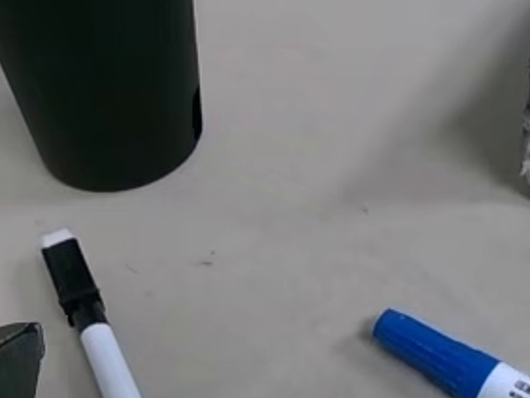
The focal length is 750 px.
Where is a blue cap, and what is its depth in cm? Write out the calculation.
Location: (459, 368)
Endpoints: (379, 317), (484, 383)
Span in the image = √((484 − 379)² + (383 − 317)²) = 124 px
Real span ≈ 2.8 cm
Depth = focal length × real span / span in the image = 750 × 2.8 / 124 = 16.9 cm
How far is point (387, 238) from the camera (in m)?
0.200
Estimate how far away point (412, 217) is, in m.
0.204
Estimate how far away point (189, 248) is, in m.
0.205
